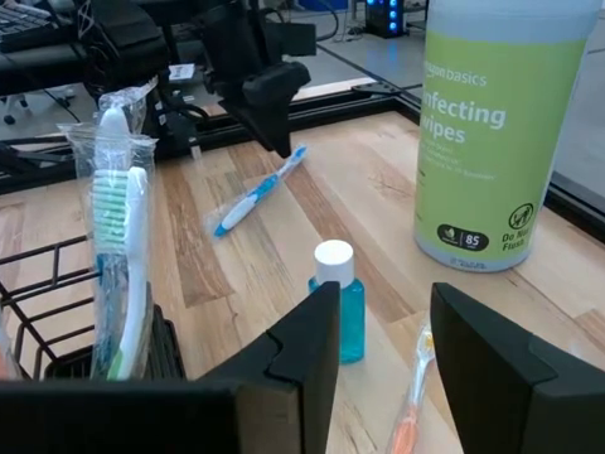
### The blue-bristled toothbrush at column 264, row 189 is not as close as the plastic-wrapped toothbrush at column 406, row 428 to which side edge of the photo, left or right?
right

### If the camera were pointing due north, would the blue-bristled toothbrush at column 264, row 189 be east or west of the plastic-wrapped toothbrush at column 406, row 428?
west

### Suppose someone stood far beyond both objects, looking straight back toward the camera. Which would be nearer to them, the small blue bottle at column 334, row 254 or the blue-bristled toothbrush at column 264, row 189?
the blue-bristled toothbrush

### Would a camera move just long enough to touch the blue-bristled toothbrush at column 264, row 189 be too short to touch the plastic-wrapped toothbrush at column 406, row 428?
no

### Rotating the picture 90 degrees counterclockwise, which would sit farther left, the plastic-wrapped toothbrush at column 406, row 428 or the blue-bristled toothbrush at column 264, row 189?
the blue-bristled toothbrush

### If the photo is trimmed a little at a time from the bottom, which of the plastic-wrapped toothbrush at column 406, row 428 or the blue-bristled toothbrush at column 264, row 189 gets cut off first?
the plastic-wrapped toothbrush

